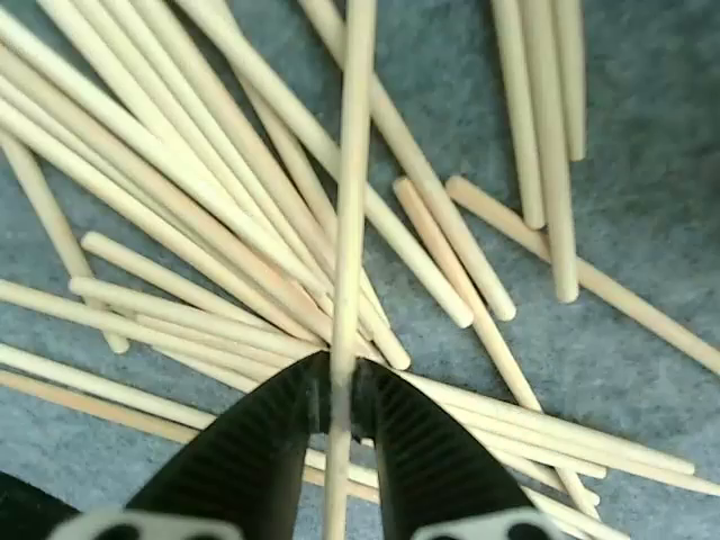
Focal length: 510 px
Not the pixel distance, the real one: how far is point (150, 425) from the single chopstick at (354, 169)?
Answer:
12 cm
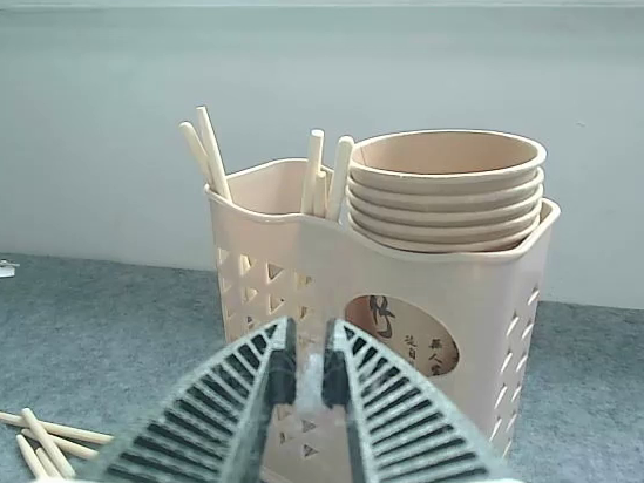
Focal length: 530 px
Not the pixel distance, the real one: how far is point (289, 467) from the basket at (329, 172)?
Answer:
16 cm
